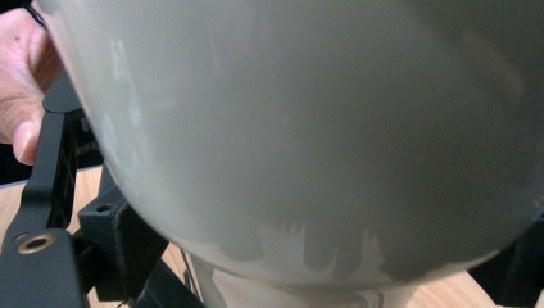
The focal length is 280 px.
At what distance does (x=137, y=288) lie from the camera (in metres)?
0.071

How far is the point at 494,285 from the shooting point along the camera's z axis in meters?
0.068

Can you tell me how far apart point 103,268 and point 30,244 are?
1.6 centimetres

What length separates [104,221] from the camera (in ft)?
0.210

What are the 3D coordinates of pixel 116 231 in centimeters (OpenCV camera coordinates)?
(-3.6, 1.8, 6.4)

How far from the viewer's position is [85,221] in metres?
0.065

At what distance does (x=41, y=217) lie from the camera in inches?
3.38

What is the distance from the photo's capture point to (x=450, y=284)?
31.7 centimetres

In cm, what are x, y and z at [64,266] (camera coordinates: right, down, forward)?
(-4.1, 2.2, 5.4)

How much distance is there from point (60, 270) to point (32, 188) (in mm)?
57

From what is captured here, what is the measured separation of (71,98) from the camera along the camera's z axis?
11.5 cm

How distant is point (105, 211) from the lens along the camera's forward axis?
0.067 metres
